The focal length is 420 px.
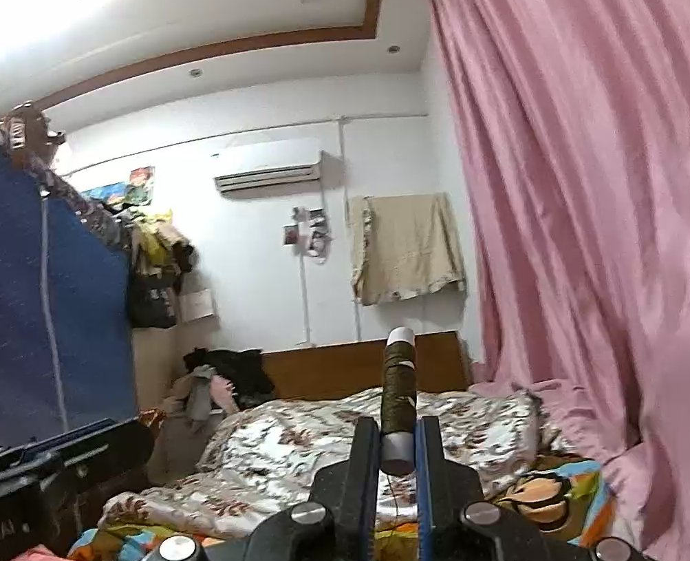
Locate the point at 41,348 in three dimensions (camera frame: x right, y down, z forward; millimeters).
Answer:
(-1077, 200, 1192)

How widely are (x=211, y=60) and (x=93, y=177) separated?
140.7 cm

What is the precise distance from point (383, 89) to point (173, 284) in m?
2.29

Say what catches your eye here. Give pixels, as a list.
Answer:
- thread spool [399, 397]

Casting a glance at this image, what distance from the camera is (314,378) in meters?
2.65

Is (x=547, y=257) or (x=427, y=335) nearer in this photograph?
(x=547, y=257)

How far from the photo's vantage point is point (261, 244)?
2.98 meters

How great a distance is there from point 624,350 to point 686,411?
676 mm

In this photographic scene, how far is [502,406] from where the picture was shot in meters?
1.19

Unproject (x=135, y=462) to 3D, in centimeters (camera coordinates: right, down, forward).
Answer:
(-9.4, 7.5, 15.6)

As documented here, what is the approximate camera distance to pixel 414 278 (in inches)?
110.09

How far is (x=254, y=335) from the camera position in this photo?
9.281ft

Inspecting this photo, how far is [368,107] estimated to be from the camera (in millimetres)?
3291

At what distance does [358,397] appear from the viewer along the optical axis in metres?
2.20

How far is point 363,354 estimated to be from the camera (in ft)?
8.95

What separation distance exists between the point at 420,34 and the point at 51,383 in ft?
10.87

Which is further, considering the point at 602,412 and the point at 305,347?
the point at 305,347

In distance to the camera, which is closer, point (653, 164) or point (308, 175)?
point (653, 164)
